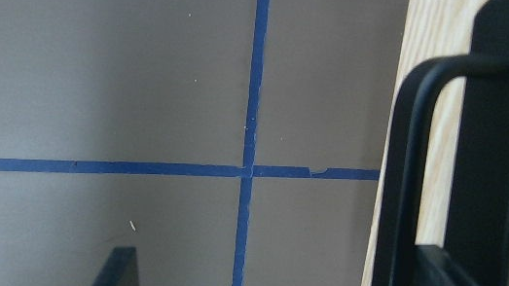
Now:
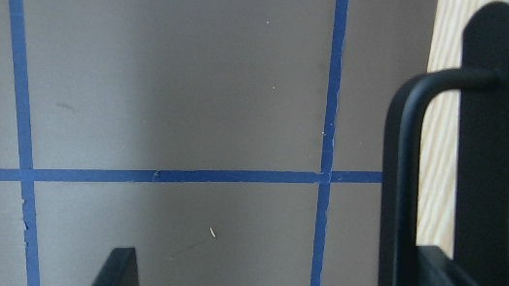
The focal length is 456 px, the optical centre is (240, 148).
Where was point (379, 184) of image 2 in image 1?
[302, 179]
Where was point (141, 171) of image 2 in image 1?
[57, 161]
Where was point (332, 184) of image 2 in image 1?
[254, 178]
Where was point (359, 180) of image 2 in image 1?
[281, 175]
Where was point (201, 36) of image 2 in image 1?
[122, 26]
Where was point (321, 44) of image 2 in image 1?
[243, 39]
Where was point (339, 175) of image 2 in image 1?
[260, 170]
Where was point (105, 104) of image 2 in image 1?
[21, 91]
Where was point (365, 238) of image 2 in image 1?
[287, 233]
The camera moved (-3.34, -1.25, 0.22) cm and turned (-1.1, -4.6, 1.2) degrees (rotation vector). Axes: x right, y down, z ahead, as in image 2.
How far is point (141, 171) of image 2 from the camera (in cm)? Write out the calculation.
Same point in image 1: (57, 161)
Lens distortion: small
With the camera's turn undone = (57, 161) rotated by (1.1, 4.6, -1.2) degrees = (99, 155)
Disparity in x = 99 - 141 = -42 px
Pixels from centre = 99 - 240 = -141 px
Depth = (focal length * move right - pixels from centre * move ahead) / disparity = (456 * (-3.34) - (-141) * 0.22) / (-42) = (-1523.04 - (-31.02)) / (-42) = -1492.02 / (-42) = 35.5 cm
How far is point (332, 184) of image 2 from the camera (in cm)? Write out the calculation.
Same point in image 1: (254, 178)
Lens distortion: small
With the camera's turn undone = (254, 178) rotated by (1.1, 4.6, -1.2) degrees = (291, 169)
Disparity in x = 291 - 332 = -41 px
Pixels from centre = 291 - 240 = 51 px
Depth = (focal length * move right - pixels from centre * move ahead) / disparity = (456 * (-3.34) - 51 * 0.22) / (-41) = (-1523.04 - 11.22) / (-41) = -1534.26 / (-41) = 37.4 cm
